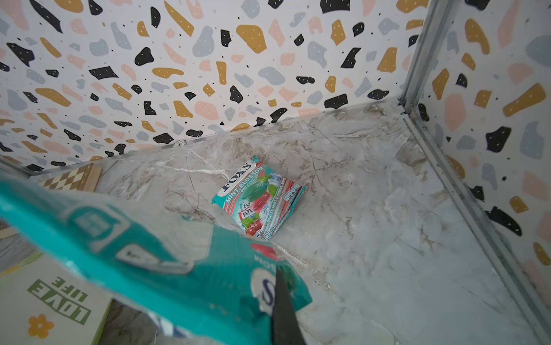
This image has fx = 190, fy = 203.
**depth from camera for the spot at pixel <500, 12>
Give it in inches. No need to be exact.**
10 inches or so.

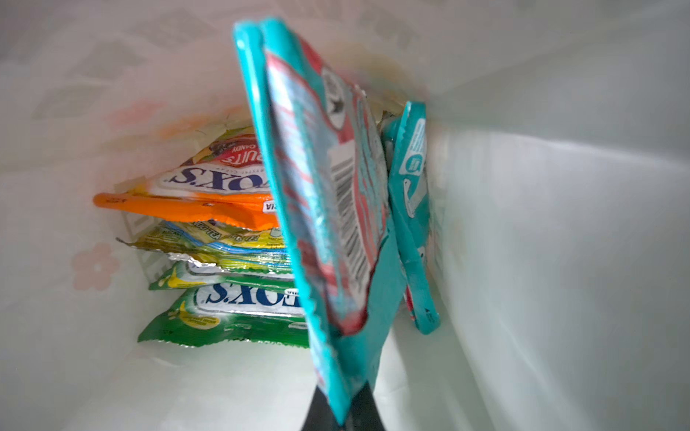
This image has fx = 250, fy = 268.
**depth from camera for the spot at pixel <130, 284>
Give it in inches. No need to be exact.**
6 inches or so.

